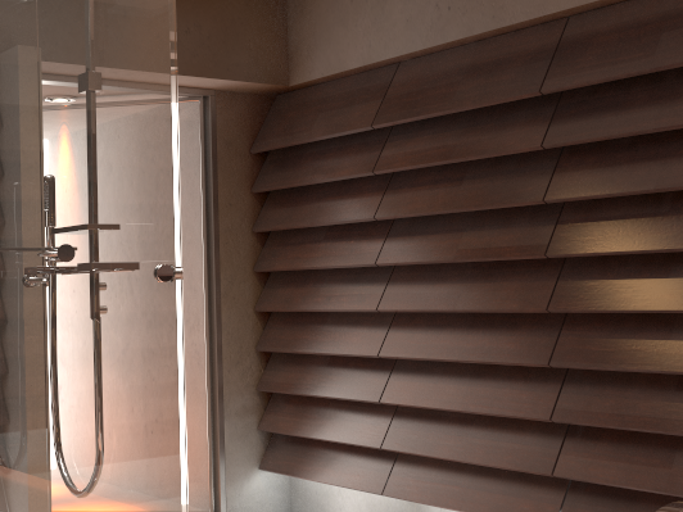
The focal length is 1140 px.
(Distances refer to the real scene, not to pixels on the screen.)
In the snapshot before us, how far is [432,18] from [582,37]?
81 centimetres

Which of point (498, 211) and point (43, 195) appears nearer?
point (43, 195)

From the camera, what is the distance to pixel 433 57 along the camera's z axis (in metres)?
4.61

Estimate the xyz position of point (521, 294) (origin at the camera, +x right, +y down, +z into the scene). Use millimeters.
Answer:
(645, 138, 4032)

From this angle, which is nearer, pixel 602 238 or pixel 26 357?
pixel 26 357

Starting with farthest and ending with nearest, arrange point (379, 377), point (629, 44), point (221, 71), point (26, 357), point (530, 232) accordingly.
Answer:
point (221, 71)
point (379, 377)
point (530, 232)
point (629, 44)
point (26, 357)

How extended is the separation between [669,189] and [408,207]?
4.31 ft

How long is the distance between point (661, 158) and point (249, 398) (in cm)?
261

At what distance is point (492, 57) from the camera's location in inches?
168

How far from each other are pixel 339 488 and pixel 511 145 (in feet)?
6.52

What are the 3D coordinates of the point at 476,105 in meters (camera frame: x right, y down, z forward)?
(0.50, -0.56, 4.18)

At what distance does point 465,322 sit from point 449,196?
49 cm

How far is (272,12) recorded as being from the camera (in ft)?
17.5

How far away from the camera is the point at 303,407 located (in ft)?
17.3

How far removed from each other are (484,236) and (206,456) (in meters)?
1.94

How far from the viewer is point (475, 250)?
13.8 feet

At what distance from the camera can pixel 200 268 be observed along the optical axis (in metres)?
5.42

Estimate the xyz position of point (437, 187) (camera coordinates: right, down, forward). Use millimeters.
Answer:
(376, -267, 4453)

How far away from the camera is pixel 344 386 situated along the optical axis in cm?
493

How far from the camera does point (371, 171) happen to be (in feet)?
15.5

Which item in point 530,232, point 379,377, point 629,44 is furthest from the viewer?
point 379,377

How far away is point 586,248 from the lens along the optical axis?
147 inches

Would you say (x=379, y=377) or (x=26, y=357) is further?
(x=379, y=377)
